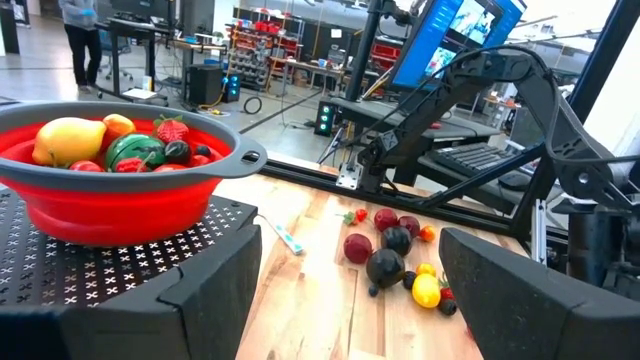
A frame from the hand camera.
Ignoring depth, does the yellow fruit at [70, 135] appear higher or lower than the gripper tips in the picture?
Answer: In the picture, the yellow fruit at [70, 135] appears higher than the gripper tips.
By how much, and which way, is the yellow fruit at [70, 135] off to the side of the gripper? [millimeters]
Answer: From here, 229 mm left.
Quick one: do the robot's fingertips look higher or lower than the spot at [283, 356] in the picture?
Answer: The robot's fingertips are higher in the picture.
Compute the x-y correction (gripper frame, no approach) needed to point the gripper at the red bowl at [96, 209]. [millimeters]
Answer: Go 158 mm left and 32 mm down.
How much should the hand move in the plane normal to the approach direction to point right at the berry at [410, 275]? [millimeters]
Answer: Shift 126 mm right and 254 mm down.
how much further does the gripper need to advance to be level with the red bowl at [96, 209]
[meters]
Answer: About 0.094 m, forward only.
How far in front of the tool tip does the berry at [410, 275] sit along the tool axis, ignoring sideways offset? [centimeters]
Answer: I'd say 33.1 cm.
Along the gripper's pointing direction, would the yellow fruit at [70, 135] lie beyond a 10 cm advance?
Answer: Yep
